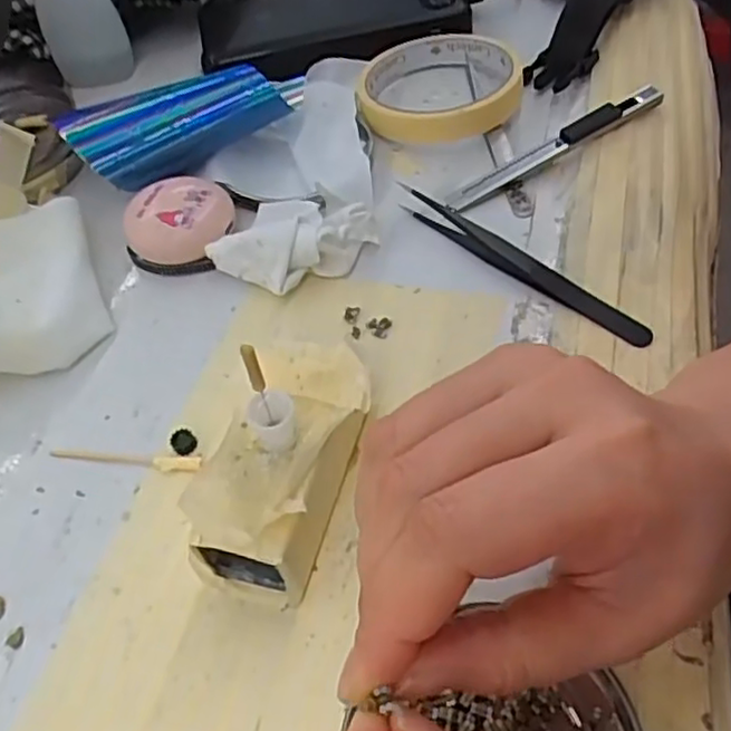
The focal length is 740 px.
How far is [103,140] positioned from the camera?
348 millimetres

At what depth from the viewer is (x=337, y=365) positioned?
253 mm

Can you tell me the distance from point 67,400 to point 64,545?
0.207ft

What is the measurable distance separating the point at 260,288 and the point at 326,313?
0.108 feet

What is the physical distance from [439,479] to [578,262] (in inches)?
7.20

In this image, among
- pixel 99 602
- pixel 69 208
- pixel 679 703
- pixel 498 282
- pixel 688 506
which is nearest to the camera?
pixel 688 506

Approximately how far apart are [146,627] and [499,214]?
0.222m

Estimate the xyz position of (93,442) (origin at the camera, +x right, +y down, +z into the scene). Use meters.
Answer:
(-0.102, 0.029, 0.288)

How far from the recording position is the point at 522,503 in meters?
0.147

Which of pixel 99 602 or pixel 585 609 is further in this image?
pixel 99 602

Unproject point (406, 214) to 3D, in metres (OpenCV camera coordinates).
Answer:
(0.020, -0.072, 0.345)

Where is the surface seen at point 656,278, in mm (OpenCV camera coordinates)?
(124, -37, 303)

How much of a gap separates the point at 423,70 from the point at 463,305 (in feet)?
0.605

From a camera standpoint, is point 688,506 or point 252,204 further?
point 252,204

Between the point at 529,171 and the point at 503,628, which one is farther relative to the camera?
the point at 529,171

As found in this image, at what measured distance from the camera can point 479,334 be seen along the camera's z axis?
296 millimetres

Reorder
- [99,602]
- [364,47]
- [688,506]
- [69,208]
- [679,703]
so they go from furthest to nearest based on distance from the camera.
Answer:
[364,47] → [69,208] → [99,602] → [679,703] → [688,506]

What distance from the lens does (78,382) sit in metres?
0.307

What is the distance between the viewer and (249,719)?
8.76 inches

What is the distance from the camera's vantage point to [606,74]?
0.394 m

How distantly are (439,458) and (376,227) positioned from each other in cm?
19.2

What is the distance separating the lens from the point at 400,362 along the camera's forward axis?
0.965 feet

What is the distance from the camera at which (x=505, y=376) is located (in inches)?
7.04
